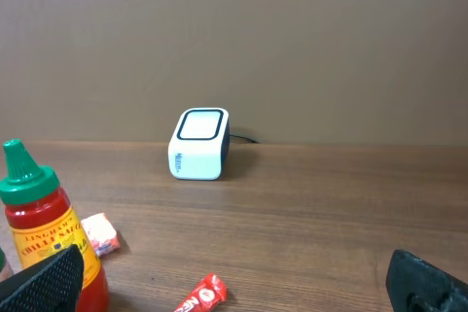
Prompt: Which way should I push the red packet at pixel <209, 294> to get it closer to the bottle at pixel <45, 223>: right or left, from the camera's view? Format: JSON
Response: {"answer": "left"}

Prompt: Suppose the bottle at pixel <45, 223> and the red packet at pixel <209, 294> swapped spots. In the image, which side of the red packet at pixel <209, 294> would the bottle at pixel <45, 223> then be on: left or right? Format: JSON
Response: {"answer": "right"}

